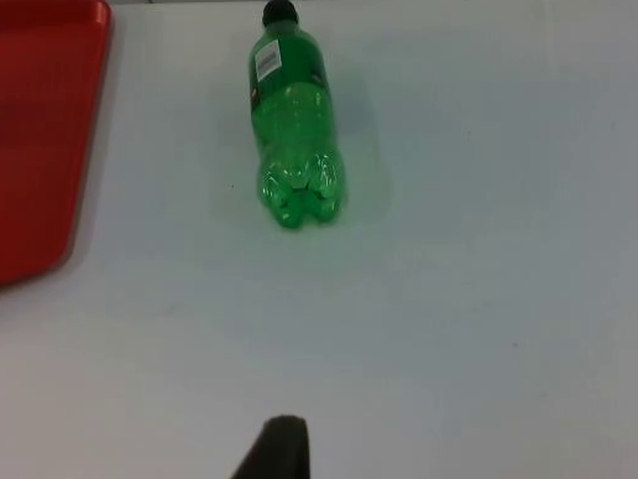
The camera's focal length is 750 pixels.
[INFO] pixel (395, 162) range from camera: 575 millimetres
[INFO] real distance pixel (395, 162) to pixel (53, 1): 394 millimetres
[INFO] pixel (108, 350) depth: 486 millimetres
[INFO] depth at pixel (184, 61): 698 millimetres
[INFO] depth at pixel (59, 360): 485 millimetres
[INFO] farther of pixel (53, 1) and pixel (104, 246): pixel (53, 1)
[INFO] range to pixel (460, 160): 569 millimetres
